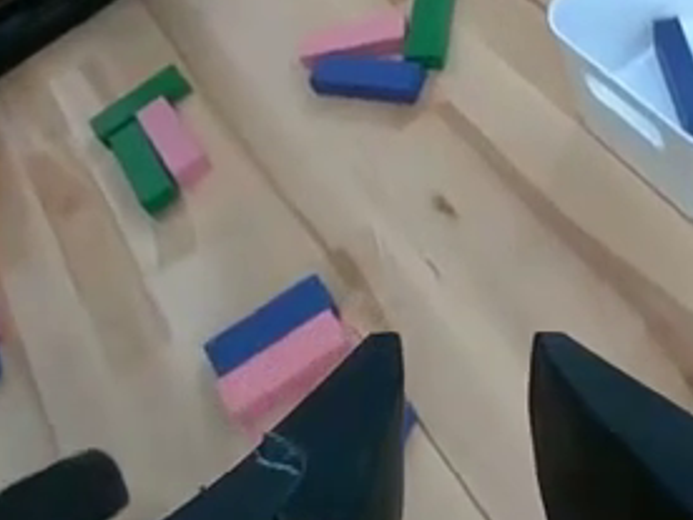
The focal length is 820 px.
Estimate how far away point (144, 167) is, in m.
0.54
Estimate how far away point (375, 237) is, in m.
0.48
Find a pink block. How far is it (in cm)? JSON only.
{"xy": [177, 149], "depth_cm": 54.3}
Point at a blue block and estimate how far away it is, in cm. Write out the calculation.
Location: (300, 302)
Opposite edges: (208, 361), (324, 290)
Span in pixels = sqrt((324 - 208)^2 + (361 - 290)^2) = 136 px
Real span ≈ 7.4 cm
Depth = focal length * real span / span in pixels = 820 * 7.4 / 136 = 44.6 cm
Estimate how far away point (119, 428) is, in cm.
45.8
